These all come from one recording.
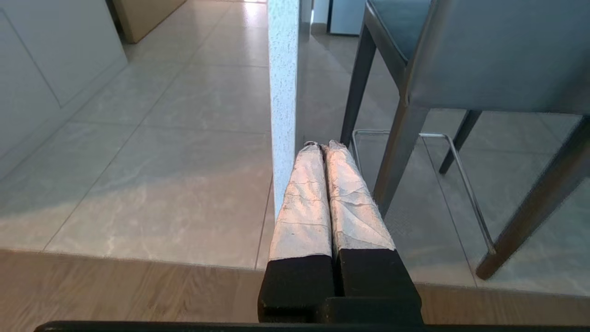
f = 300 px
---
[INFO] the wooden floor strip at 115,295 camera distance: 779 millimetres
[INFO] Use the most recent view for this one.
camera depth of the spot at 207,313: 755 millimetres
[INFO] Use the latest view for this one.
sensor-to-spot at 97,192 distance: 1021 millimetres
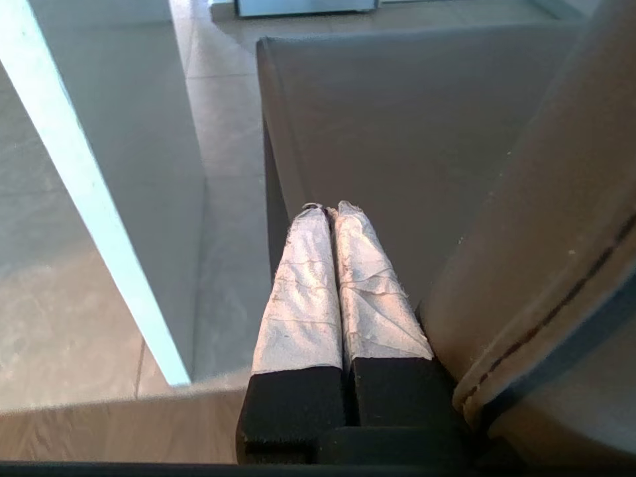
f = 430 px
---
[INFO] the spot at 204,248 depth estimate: 1028 millimetres
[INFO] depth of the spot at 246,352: 838 millimetres
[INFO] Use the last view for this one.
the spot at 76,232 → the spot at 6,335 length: 303 millimetres
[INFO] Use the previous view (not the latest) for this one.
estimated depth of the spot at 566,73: 424 millimetres
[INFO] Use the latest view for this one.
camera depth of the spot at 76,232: 1045 millimetres
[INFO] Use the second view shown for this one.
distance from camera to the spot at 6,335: 834 millimetres
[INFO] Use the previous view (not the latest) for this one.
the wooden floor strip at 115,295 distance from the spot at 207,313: 254 millimetres
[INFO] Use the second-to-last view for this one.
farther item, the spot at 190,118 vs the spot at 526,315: The spot at 190,118
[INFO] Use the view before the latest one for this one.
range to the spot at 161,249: 877 millimetres
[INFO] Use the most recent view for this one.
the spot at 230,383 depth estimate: 795 millimetres
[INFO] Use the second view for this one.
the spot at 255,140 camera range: 1348 millimetres
